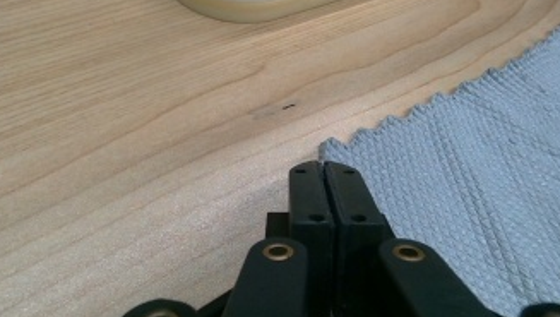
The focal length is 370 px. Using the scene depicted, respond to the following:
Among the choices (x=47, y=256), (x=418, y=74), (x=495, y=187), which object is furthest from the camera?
(x=418, y=74)

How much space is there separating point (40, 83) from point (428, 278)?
0.133 meters

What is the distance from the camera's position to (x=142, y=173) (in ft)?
0.372

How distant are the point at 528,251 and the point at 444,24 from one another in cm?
11.3

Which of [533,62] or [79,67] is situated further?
[533,62]

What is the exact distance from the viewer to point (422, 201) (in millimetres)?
121

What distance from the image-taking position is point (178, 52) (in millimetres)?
144

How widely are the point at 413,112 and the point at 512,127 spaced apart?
0.137 ft

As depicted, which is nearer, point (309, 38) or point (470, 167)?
point (470, 167)

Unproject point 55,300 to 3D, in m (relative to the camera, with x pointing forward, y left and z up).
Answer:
(0.090, 0.055, -0.035)

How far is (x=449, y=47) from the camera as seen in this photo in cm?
17.1

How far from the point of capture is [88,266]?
96 mm

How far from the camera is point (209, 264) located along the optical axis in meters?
0.101

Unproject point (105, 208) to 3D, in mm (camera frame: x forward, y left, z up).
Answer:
(106, 50, -14)

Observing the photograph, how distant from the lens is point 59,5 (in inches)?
5.86

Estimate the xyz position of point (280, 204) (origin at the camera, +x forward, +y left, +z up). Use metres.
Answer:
(0.113, 0.000, -0.014)

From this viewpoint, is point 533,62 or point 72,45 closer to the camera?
point 72,45

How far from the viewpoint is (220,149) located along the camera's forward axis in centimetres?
12.2

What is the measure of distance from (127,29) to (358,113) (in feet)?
0.312

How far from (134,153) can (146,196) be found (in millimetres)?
16

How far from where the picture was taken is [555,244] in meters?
0.120

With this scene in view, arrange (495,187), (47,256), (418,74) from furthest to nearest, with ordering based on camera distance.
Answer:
(418,74) → (495,187) → (47,256)

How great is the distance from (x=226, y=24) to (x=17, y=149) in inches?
3.53
